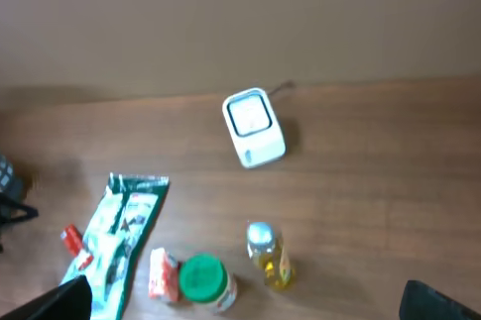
**Can you confirm the bottle near (265, 243) lies to the right of the end effector? Write 1 for yes and 0 for no.**
1

**Does the TCP fall short of the bottle near (265, 243) after 40 cm along its heading? Write 1 for yes and 0 for no.**
0

